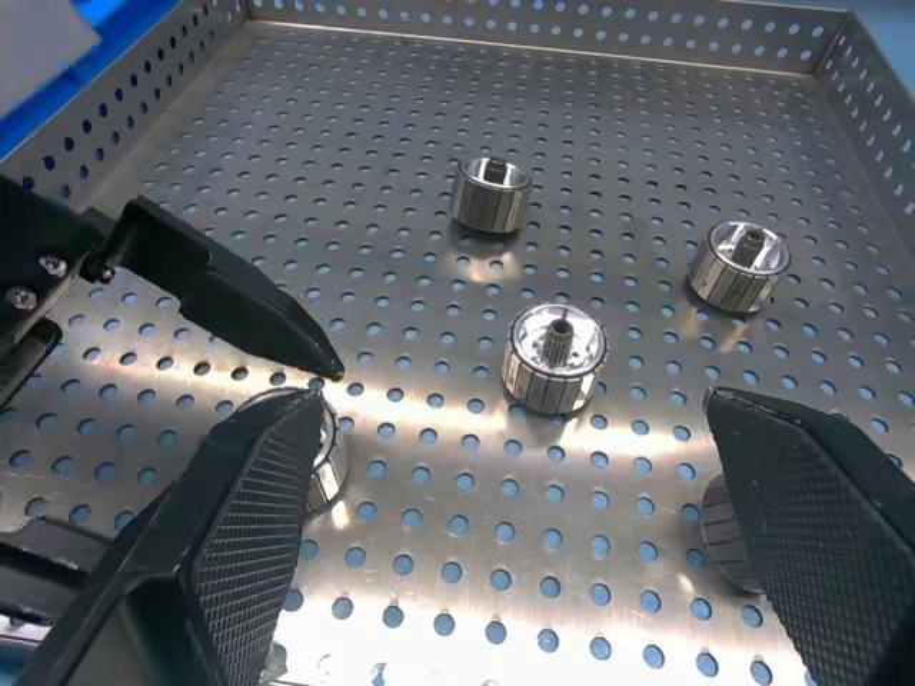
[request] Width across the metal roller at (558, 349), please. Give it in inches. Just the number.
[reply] 1.4
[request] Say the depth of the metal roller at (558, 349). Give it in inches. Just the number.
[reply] 8.1
